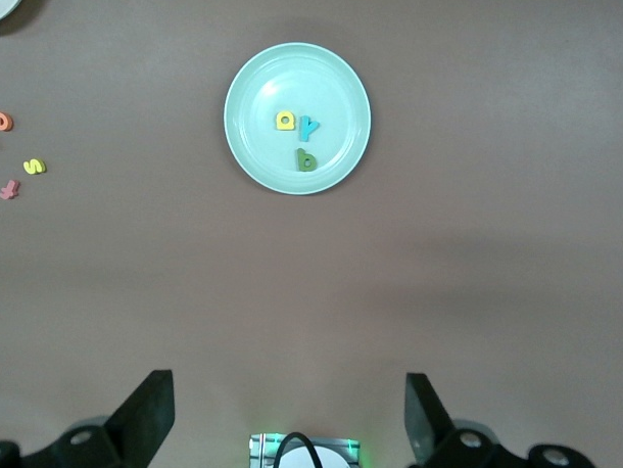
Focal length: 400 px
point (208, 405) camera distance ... 687 mm
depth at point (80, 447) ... 102 mm
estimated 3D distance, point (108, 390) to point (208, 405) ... 174 mm
